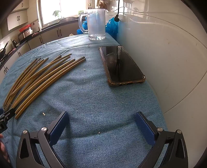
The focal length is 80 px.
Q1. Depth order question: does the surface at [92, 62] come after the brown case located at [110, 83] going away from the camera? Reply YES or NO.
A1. YES

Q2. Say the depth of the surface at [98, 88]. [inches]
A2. approx. 5.9 in

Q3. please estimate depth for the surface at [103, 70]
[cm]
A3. approx. 18.2 cm

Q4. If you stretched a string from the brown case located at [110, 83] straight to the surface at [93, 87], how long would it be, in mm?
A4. approx. 34 mm

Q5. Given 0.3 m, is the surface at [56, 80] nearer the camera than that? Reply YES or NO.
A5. YES

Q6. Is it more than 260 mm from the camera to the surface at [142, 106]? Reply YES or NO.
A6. NO

